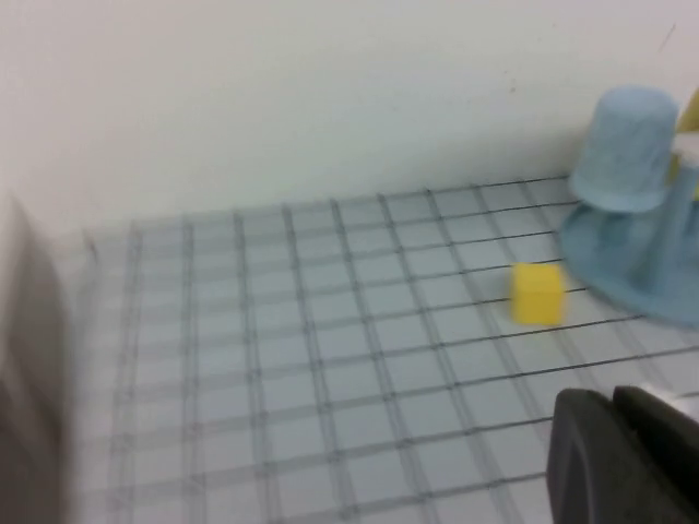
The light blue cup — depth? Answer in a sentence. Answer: Along the camera's viewing axis, the light blue cup is 558 millimeters out.
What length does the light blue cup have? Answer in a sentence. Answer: The overall length of the light blue cup works out to 110 millimeters.
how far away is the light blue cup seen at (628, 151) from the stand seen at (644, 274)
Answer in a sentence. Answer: The distance from the stand to the light blue cup is 125 millimeters.
